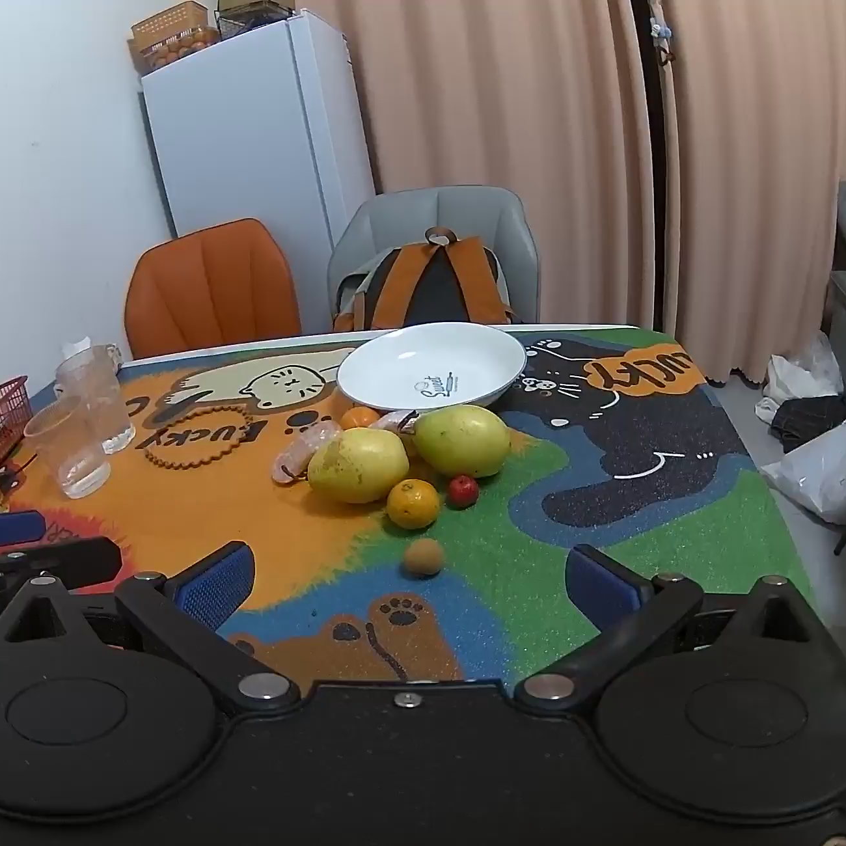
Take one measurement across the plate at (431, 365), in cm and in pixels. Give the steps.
Physical size: about 20.5 cm
Edge pixels: (338, 373), (526, 359)
Size in the image = sqrt((526 - 338)^2 + (373 - 359)^2) = 189 px
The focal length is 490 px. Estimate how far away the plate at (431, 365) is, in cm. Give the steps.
Distance = focal length * physical size / size in the image = 490 * 20.5 / 189 = 53.1 cm
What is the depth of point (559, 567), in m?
0.318
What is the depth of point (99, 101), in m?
0.875
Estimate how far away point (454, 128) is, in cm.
139.7
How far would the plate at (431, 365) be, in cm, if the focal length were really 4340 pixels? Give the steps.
Distance = focal length * physical size / size in the image = 4340 * 20.5 / 189 = 470.7 cm
